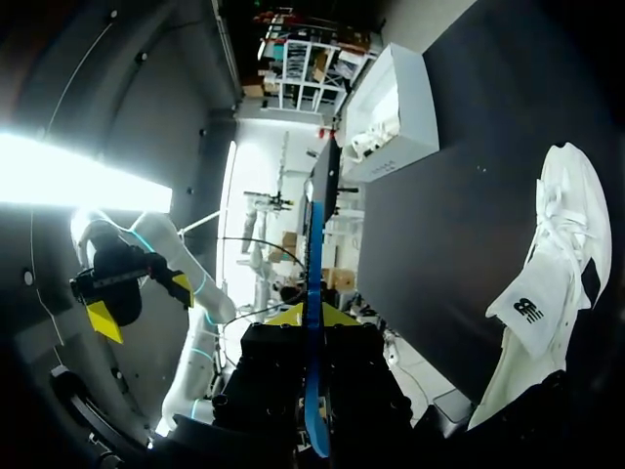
the spot at (289, 66) depth estimate:
277 cm
measured distance the spot at (288, 86) to the spot at (244, 185):
248 cm
measured depth of the spot at (436, 264):
34 cm
